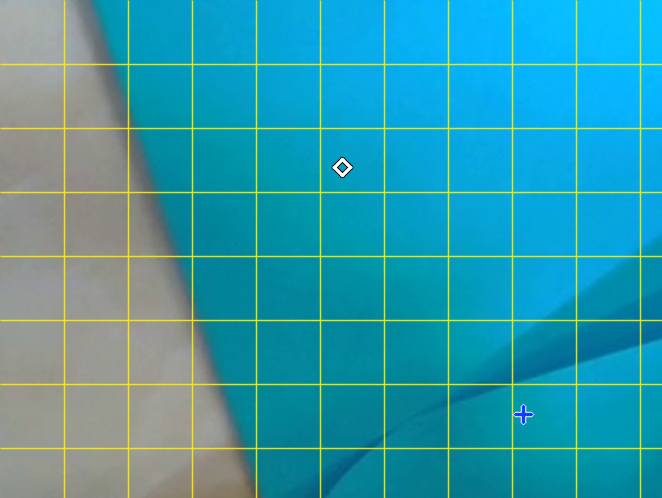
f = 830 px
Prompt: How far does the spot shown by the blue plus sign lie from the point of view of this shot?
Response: 3.5 inches.

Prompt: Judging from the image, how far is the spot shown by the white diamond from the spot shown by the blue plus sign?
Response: 1.4 inches.

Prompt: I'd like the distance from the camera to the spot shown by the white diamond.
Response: 2.9 inches.

